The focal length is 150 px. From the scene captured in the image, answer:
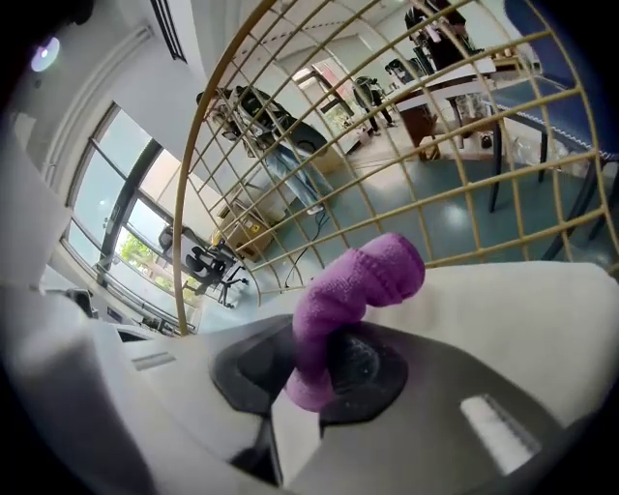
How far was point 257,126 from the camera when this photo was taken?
0.82 m

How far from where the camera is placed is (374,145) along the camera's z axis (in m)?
1.95

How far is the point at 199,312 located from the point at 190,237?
2069 mm

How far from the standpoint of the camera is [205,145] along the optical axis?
1662mm

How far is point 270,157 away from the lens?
106.1cm

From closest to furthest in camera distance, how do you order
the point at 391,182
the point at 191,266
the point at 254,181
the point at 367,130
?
the point at 391,182 < the point at 191,266 < the point at 254,181 < the point at 367,130

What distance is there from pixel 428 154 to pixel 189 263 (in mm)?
2562

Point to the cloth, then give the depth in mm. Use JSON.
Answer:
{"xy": [353, 289], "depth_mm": 68}

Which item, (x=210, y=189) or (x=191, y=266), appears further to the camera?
(x=210, y=189)

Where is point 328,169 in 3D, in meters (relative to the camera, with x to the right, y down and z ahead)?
(0.240, -1.285, 2.361)

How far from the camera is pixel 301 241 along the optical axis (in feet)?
4.22

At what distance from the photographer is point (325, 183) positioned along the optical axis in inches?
51.70

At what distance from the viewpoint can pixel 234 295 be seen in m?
1.71

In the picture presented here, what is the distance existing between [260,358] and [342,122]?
12.159 feet

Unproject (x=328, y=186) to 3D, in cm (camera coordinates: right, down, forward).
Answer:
(13.2, -55.0, 133.2)

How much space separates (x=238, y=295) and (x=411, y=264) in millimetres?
1959

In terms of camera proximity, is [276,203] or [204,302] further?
[204,302]

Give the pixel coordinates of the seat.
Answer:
(522, 310)

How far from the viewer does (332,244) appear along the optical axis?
0.95 m
